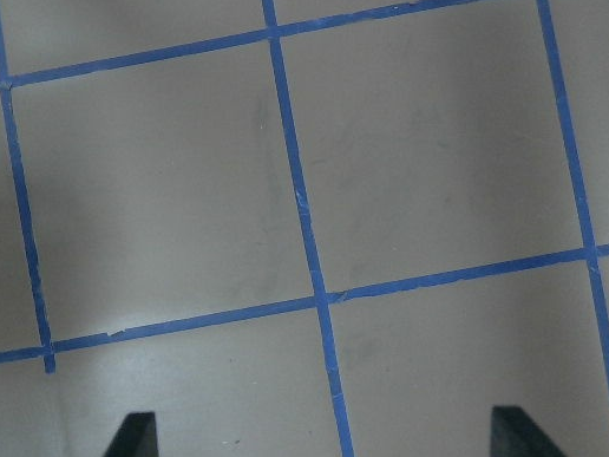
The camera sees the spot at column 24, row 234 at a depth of 0.47m.
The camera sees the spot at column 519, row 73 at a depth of 0.48m.
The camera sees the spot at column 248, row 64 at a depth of 0.48m.
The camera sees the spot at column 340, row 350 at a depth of 0.49m.
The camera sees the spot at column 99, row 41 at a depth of 0.47m.
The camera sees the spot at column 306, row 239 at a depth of 0.48m.
